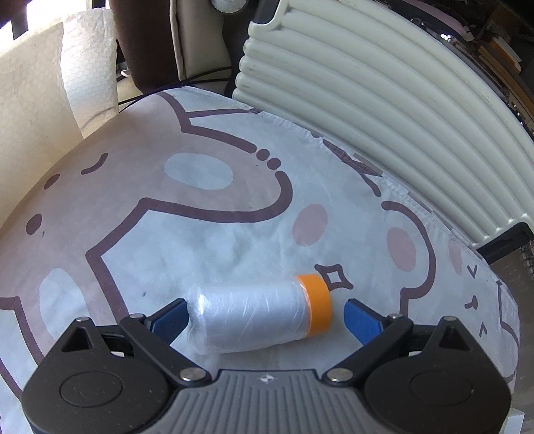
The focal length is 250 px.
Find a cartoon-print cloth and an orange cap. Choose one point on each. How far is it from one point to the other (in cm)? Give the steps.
Cartoon-print cloth: at (199, 187), depth ≈ 21.1 cm
Orange cap: at (316, 289), depth ≈ 14.8 cm
Gap across the image ≈ 11.8 cm
Depth gap = 21.1 − 14.8 = 6.3 cm
Total distance = √(gap across the image² + depth gap²) = √(11.8² + 6.3²) = 13.4 cm
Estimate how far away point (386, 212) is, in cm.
24.7
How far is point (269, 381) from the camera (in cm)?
5.9
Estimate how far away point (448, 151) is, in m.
0.211
